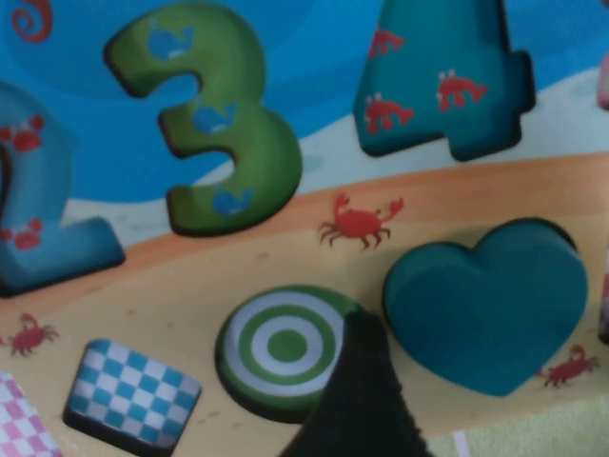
Operator: Please report the distance between the lens and the green ringed disc at pixel [283, 347]. (in centimeters)
Robot: It's about 12.0 centimeters away.
Operator: how far away is the green ringed disc at pixel [283, 347] from the heart at pixel [485, 305]
(in centimeters)
Robot: Looks like 4.2 centimeters.
Operator: Of pixel [234, 439] and pixel [294, 233], which has the smaller depth?
Robot: Pixel [294, 233] is the nearer one.
Operator: From the camera, how far is pixel [284, 198] (centimeters)?
Robot: 10.2 centimeters or so.
Operator: Say how far pixel [103, 328] is from pixel [231, 241]. (in centimeters)
Robot: ~3.3 centimeters
